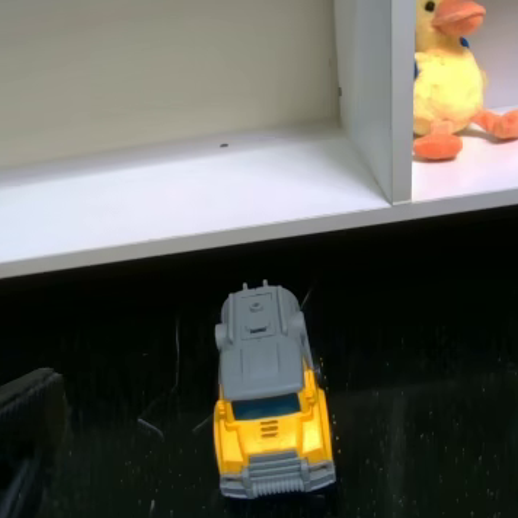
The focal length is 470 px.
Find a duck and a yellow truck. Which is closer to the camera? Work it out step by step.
Duck: pixel (448, 88), depth ≈ 33.6 cm
Yellow truck: pixel (271, 408), depth ≈ 22.5 cm
Depths: 22.5 < 33.6
Answer: yellow truck
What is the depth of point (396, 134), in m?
0.270
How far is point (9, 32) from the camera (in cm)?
40.5
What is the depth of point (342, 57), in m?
0.393
